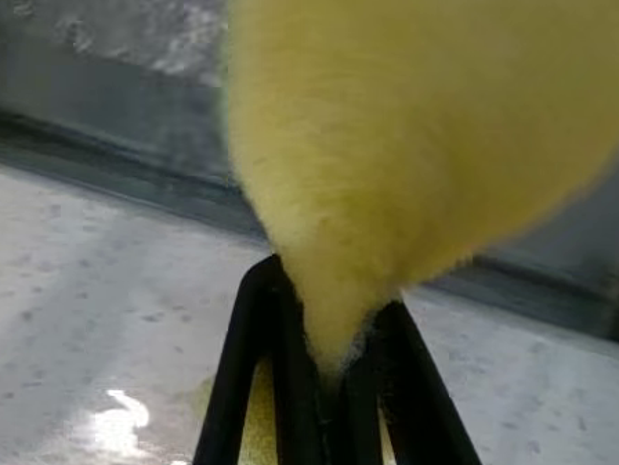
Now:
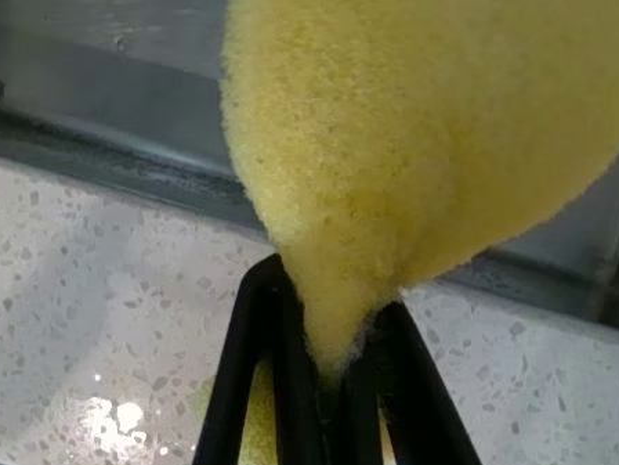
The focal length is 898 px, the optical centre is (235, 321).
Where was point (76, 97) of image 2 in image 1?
[89, 106]
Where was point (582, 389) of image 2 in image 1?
[601, 408]
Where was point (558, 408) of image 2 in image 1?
[577, 427]
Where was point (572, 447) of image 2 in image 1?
out of view
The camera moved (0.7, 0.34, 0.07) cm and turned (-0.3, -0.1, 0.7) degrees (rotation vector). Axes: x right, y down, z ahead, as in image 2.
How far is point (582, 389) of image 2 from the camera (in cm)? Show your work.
In image 1: (601, 408)
Lens distortion: small
Corrected for the turn = (601, 408) rotated by (0.3, 0.1, -0.7) degrees = (604, 399)
Disparity in x = 604 - 582 = 22 px
Pixels from centre = 604 - 235 = 369 px
Depth = (focal length · move right - pixels from centre · move ahead) / disparity = (898 · 0.7 - 369 · 0.07) / 22 = (628.6 - 25.83) / 22 = 602.77 / 22 = 27.4 cm
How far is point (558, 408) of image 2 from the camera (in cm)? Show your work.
In image 1: (577, 427)
Lens distortion: small
Corrected for the turn = (577, 427) rotated by (0.3, 0.1, -0.7) degrees = (580, 418)
Disparity in x = 580 - 558 = 22 px
Pixels from centre = 580 - 235 = 345 px
Depth = (focal length · move right - pixels from centre · move ahead) / disparity = (898 · 0.7 - 345 · 0.07) / 22 = (628.6 - 24.15) / 22 = 604.45 / 22 = 27.5 cm
